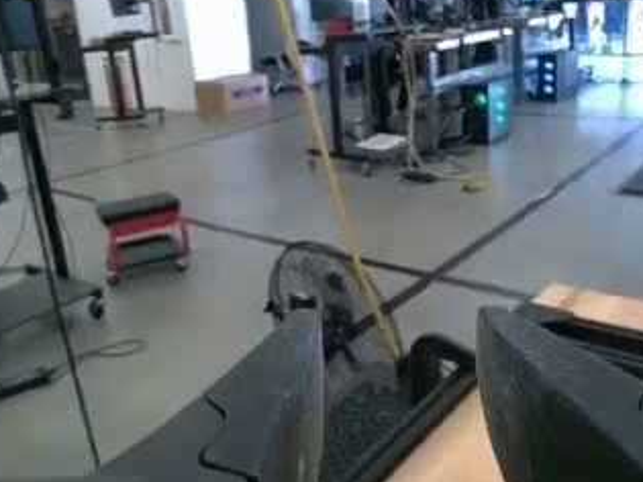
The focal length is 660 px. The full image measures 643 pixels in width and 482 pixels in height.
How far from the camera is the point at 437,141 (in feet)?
16.810

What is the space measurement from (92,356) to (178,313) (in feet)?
1.378

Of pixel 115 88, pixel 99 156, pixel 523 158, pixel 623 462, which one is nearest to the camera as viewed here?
pixel 623 462

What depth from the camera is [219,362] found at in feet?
8.136

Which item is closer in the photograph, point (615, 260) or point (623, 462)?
point (623, 462)

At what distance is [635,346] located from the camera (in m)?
0.674

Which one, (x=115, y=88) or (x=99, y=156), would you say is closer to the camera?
(x=99, y=156)

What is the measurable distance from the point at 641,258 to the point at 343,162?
2586 millimetres

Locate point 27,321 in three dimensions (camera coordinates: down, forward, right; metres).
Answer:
(0.328, 2.735, -1.201)

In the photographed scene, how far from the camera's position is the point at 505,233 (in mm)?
3436

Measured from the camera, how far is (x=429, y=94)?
5055mm

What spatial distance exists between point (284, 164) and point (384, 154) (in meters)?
0.789

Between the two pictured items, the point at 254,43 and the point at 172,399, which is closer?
the point at 172,399

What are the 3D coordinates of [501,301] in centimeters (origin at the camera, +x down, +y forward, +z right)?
(24.6, 272.4, 74.1)

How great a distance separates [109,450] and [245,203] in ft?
8.174

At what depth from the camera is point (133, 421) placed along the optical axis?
215.9 centimetres

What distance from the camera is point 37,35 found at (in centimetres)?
223.5

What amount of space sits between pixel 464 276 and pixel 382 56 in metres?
2.689

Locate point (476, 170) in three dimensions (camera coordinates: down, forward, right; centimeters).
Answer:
(-49.7, 461.0, 109.1)

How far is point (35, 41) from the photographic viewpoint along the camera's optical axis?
2224mm

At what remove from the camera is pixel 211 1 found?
665.9 cm

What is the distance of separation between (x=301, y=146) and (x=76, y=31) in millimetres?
2813

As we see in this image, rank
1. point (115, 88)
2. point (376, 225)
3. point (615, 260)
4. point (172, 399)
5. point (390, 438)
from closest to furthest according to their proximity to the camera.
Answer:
point (390, 438) < point (172, 399) < point (615, 260) < point (376, 225) < point (115, 88)
